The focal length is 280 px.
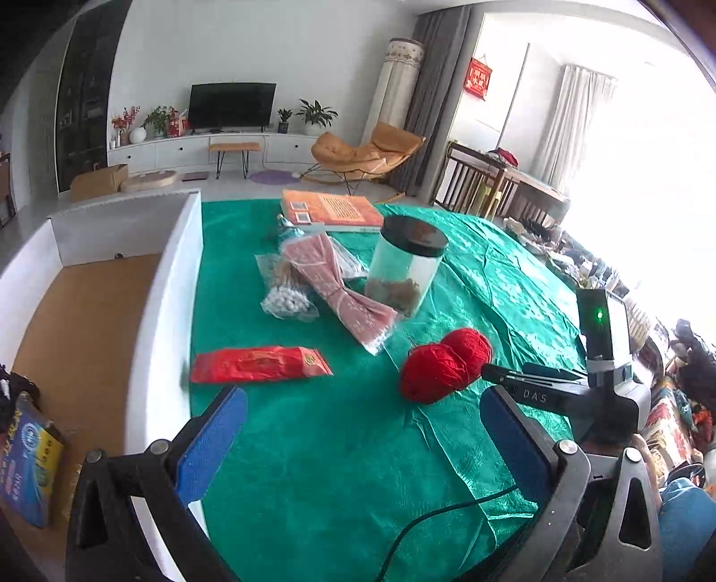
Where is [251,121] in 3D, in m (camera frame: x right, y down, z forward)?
(-1.138, -1.913, 2.192)

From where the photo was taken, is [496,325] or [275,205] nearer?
[496,325]

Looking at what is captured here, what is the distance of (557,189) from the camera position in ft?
8.203

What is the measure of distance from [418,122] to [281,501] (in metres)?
3.064

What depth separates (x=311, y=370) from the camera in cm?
26.1

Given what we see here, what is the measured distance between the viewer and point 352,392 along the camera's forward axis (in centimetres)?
27.4

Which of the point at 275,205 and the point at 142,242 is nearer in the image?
the point at 142,242

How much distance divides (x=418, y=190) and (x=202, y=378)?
115.14 inches

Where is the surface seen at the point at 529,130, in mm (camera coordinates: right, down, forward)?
(2050, -2183, 2407)

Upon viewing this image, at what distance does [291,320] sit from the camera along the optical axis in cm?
32.9

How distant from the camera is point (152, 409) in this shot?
0.383ft

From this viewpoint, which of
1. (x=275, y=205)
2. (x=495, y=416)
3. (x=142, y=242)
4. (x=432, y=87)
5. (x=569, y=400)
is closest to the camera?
(x=495, y=416)

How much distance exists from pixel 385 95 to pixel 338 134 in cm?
69.5

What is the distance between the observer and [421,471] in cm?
22.1

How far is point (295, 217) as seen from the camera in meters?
0.493

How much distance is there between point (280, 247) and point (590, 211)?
3.407 meters

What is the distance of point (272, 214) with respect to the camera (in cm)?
53.6
